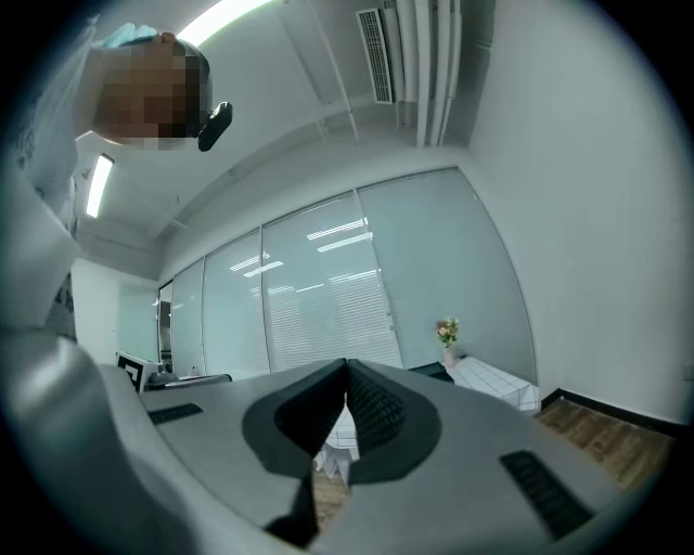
- The point at [436, 318] and the point at [204, 199]: which one is nearer to the camera?
= point at [436, 318]
- What's the range from the camera to the point at [413, 304], in cm?
= 113
- what depth is the point at [218, 201] at
Give it in cm.
= 213
- Find the depth of the point at [292, 343]. Give it in cm.
= 127
- What distance separates the point at [288, 139] from the camera, in cm?
= 183
- depth of the point at [350, 130]
Give it in cm.
= 176
